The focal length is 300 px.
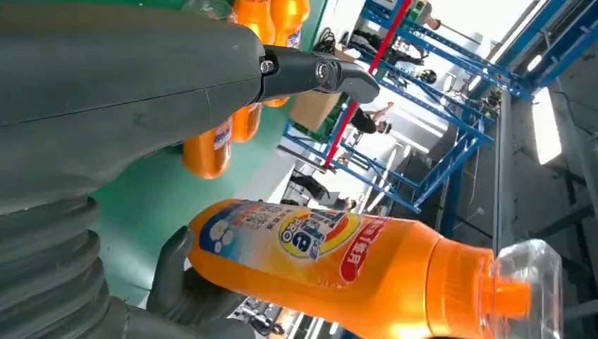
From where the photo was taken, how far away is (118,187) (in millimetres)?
423
